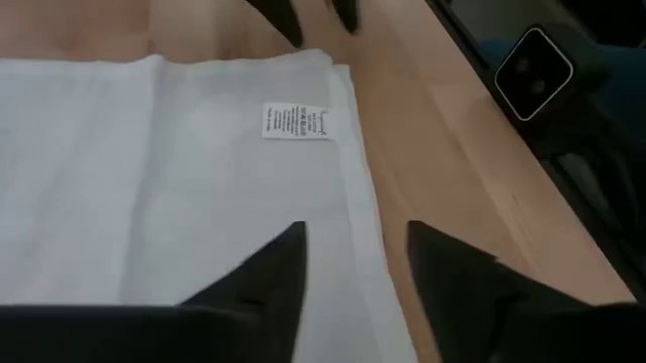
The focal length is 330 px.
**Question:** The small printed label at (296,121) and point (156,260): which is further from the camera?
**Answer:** The small printed label at (296,121).

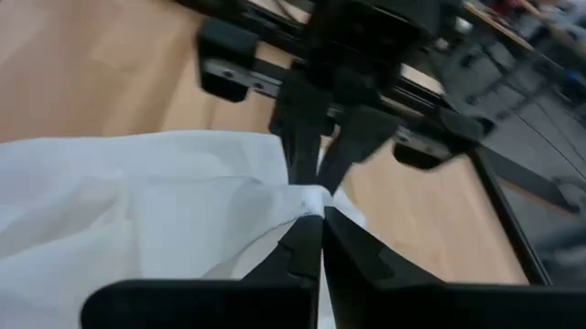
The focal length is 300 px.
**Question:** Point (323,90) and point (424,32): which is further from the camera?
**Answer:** Point (323,90).

